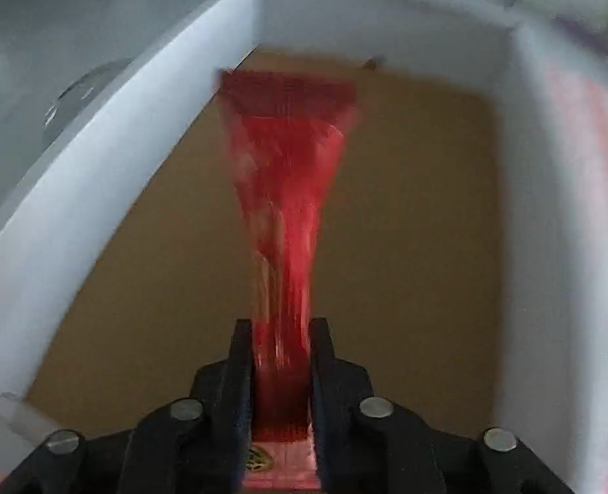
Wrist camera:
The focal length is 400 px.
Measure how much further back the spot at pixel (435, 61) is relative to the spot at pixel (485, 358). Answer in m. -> 0.145 meters
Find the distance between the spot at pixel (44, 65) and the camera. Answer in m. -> 1.450 meters
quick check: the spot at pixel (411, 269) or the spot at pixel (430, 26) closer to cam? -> The spot at pixel (411, 269)
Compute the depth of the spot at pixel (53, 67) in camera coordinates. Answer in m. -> 1.437 meters
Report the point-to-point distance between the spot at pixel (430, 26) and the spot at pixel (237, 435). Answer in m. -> 0.411 meters
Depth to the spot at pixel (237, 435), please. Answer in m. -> 0.073 meters
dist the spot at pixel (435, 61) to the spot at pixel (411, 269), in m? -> 0.247 meters
